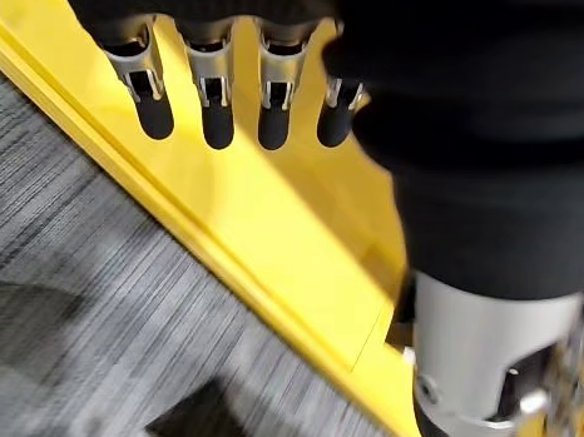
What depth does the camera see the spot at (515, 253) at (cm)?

6.4 cm

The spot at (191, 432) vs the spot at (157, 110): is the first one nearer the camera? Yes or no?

No

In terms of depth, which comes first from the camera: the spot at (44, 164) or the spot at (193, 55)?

The spot at (193, 55)

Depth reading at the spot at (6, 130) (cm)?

51.7 cm

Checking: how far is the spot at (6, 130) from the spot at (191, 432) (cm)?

53.5 cm

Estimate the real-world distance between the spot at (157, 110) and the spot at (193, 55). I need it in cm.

3.0 cm

